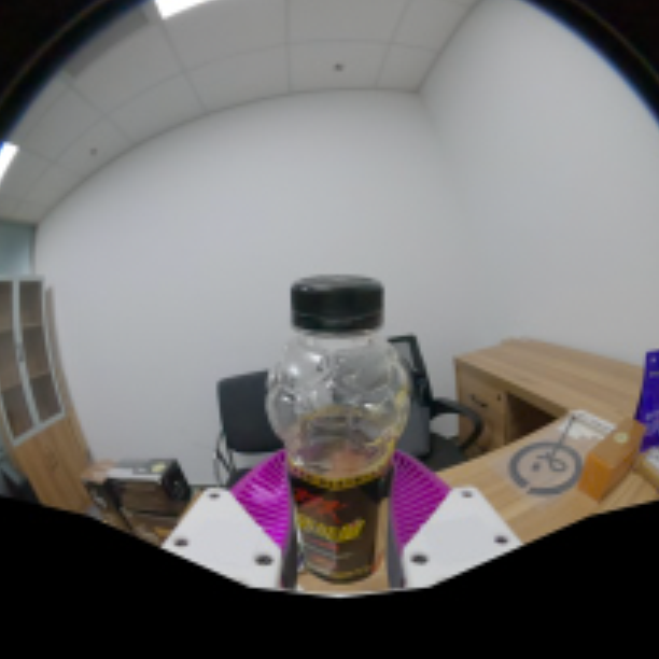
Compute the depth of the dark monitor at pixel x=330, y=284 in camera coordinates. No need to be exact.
not visible

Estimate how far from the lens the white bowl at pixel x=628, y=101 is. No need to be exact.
not visible

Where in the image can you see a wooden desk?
x=534, y=386

